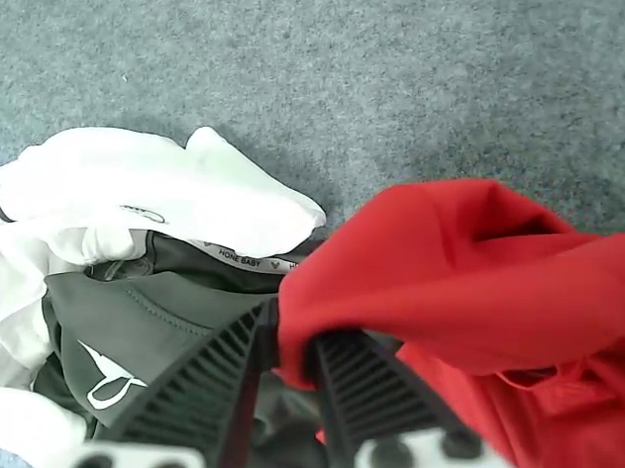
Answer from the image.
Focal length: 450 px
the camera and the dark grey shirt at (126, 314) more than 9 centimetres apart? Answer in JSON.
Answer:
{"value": true}
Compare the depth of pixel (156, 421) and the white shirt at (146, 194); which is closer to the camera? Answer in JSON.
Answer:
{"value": "pixel (156, 421)"}
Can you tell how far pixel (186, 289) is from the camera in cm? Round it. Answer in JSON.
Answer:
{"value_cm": 22}
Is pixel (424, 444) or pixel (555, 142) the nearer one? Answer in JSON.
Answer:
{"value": "pixel (424, 444)"}
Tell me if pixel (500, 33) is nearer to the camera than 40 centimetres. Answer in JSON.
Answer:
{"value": true}
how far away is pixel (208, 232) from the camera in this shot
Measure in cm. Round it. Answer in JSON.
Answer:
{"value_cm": 22}
